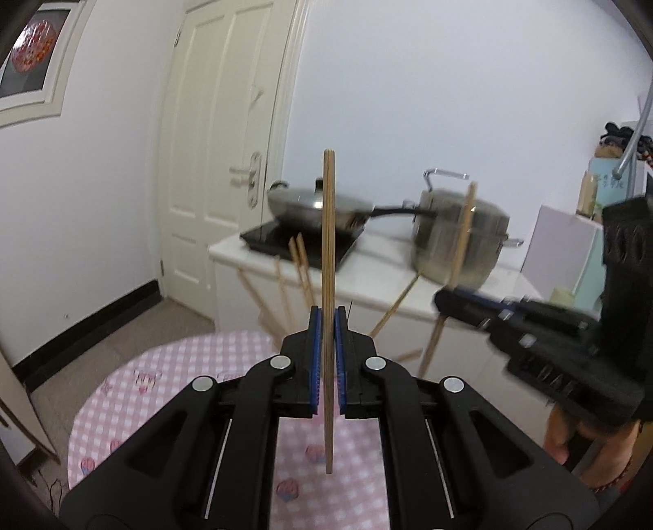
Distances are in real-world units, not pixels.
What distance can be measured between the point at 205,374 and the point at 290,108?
0.99m

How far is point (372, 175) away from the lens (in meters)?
0.92

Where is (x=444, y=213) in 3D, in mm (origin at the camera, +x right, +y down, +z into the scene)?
(291, -96, 583)

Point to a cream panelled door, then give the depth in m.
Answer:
(216, 142), 1.071 m

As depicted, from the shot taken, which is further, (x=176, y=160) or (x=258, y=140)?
(x=176, y=160)

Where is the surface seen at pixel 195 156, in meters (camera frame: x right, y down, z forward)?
(-0.704, -0.500, 1.133)

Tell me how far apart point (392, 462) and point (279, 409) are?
1.50 inches

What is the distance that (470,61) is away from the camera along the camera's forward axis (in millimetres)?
648

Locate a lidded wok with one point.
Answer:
[310,204]

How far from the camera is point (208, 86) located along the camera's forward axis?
3.236 feet

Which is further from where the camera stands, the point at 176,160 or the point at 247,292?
the point at 176,160

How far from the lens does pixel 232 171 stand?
1.08 metres

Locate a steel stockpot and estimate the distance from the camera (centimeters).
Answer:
[438, 239], 60.4 centimeters

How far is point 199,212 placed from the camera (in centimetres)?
122.9

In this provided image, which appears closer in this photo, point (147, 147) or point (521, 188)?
point (521, 188)

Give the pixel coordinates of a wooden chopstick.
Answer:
(329,228)

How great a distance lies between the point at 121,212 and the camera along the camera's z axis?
1135mm

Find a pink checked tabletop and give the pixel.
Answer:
[172,379]

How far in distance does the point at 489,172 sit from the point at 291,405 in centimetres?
100.3

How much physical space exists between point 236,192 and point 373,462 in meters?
1.15

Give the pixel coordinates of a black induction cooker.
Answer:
[286,240]

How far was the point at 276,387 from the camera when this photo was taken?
0.231 ft

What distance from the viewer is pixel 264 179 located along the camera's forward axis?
104.4 cm
